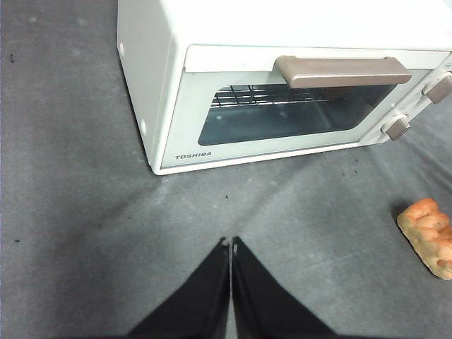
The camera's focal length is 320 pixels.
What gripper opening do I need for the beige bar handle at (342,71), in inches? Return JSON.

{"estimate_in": 1.0}

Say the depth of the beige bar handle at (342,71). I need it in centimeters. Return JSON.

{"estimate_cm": 26.7}

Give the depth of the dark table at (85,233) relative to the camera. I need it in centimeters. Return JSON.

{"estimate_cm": 32.1}

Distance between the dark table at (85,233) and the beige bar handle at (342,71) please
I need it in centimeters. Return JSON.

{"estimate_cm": 28.4}

